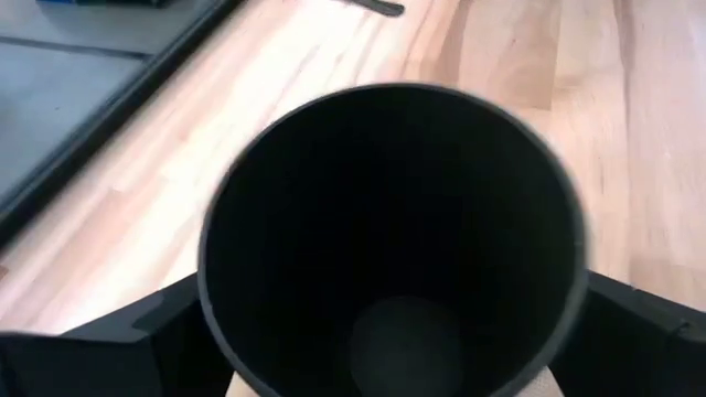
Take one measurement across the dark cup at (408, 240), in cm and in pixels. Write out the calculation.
Physical span ≈ 7.9 cm
Edge pixels: (202, 240), (584, 240)
Span in pixels = 584 - 202 = 382 px
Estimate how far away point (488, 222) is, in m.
0.108
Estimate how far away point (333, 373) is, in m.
0.140
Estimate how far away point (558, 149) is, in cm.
23.8
